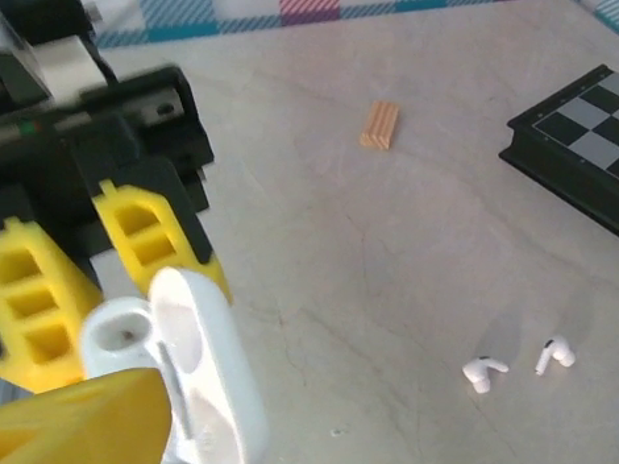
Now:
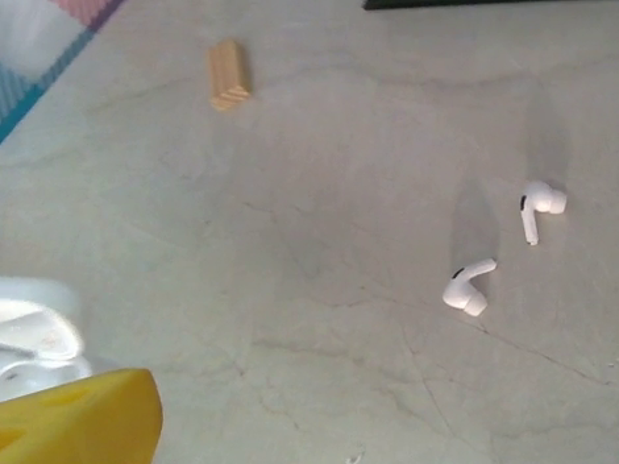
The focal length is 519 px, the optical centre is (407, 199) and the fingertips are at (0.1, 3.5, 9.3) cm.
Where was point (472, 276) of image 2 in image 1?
[490, 366]
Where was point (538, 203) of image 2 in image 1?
[556, 351]
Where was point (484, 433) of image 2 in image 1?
out of view
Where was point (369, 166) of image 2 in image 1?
[450, 253]
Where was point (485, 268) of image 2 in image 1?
[501, 367]
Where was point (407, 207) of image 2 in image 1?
[463, 296]
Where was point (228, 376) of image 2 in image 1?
[269, 318]
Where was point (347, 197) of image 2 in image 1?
[424, 261]
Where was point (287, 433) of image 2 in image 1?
[295, 384]
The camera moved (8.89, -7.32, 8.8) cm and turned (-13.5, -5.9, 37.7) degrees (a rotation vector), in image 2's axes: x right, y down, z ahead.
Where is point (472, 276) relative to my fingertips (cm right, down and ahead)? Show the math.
Same point in image 1: (490, 366)
Lens distortion: small
With the camera's turn undone = (490, 366) rotated by (13.5, 5.9, -37.7) degrees = (586, 148)
Shift in y = 148 - 276 = -128 px
Pixels from centre = 148 - 199 = -51 px
Depth = (focal length · move down - pixels from centre · move ahead) / shift = (519 · (-7.32) - (-51) · 8.8) / (-128) = (-3799.08 - (-448.8)) / (-128) = -3350.28 / (-128) = 26.2 cm
Right of the camera = (x - centre x) · depth / focal length = (472 - 407) · 26.2 / 519 = 3.3 cm
Down from the camera = (y - centre y) · depth / focal length = (276 - 199) · 26.2 / 519 = 3.9 cm
From the fingertips = (right, down, depth) - fingertips = (3.3, 3.9, 26.2) - (0.1, 3.5, 9.3) = (3.2, 0.4, 16.9) cm
Between the fingers? no
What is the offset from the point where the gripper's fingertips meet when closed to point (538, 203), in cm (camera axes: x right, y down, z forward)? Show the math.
Same point in image 1: (556, 351)
Lens distortion: small
With the camera's turn undone = (556, 351) rotated by (13.5, 5.9, -37.7) degrees = (634, 95)
Shift in y = 95 - 203 = -108 px
Pixels from centre = 95 - 199 = -104 px
Depth = (focal length · move down - pixels from centre · move ahead) / shift = (519 · (-7.32) - (-104) · 8.8) / (-108) = (-3799.08 - (-915.2)) / (-108) = -2883.88 / (-108) = 26.7 cm
Right of the camera = (x - centre x) · depth / focal length = (538 - 407) · 26.7 / 519 = 6.7 cm
Down from the camera = (y - centre y) · depth / focal length = (203 - 199) · 26.7 / 519 = 0.2 cm
From the fingertips = (right, down, depth) - fingertips = (6.7, 0.2, 26.7) - (0.1, 3.5, 9.3) = (6.6, -3.3, 17.4) cm
Between the fingers? no
